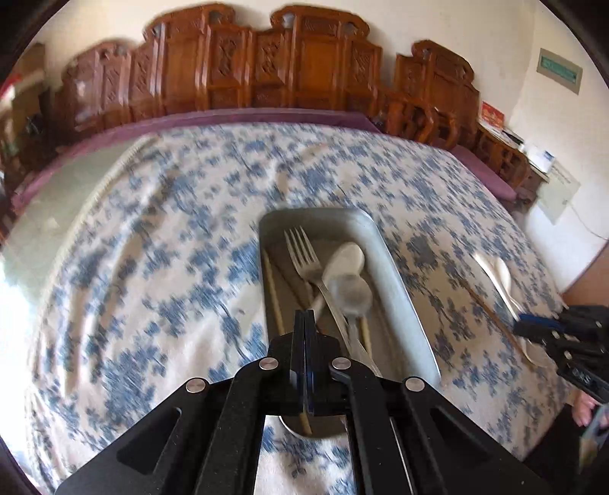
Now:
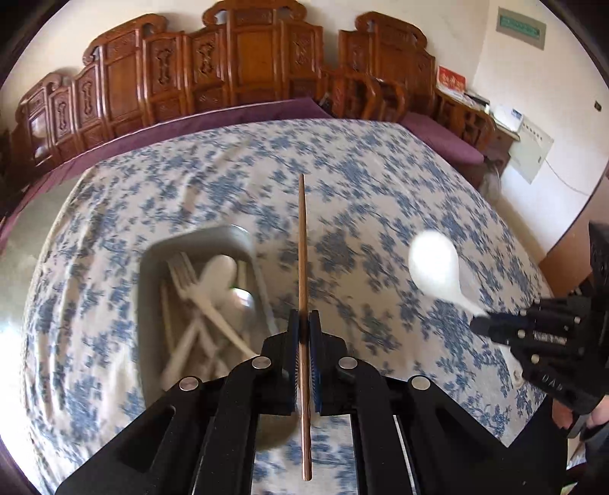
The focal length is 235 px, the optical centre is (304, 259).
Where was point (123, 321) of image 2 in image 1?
[209, 287]
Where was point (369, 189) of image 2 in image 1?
[439, 205]
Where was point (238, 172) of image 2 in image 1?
[325, 167]
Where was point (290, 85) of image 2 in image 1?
[346, 99]
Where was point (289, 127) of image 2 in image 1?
[361, 138]
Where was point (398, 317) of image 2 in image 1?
[471, 313]
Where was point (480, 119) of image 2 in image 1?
[516, 158]
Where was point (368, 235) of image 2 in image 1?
[444, 243]
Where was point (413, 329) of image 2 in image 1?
[482, 324]
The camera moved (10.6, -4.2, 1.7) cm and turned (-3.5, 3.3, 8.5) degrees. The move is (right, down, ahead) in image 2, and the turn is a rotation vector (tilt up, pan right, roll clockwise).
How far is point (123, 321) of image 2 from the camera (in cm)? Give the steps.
In image 1: (209, 287)
Lens distortion: too large to triangulate
Estimated depth ≈ 20.8 cm
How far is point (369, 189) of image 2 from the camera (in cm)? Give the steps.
In image 1: (439, 205)
Lens distortion: too large to triangulate
Estimated depth ≈ 37.9 cm
